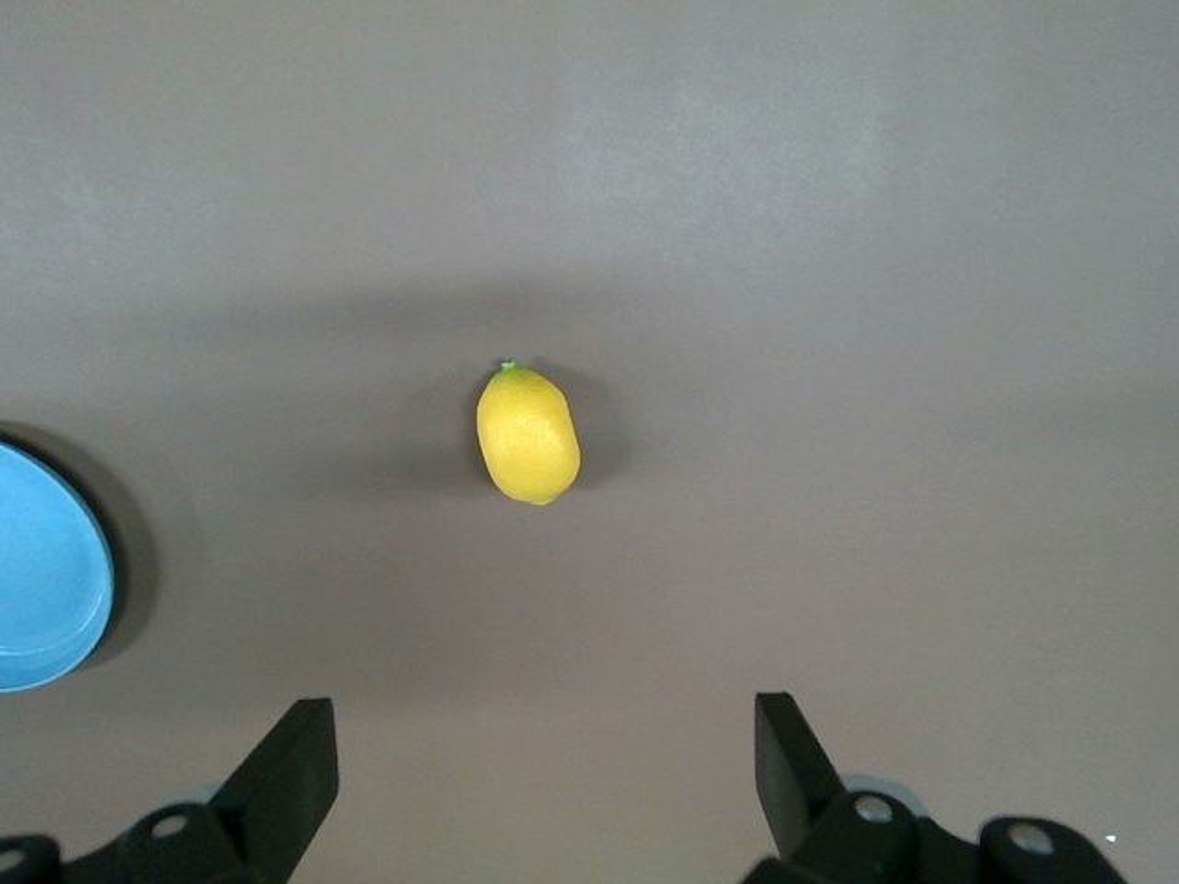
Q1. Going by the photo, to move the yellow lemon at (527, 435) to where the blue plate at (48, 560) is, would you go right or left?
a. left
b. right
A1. a

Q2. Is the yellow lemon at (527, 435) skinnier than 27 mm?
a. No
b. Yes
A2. a

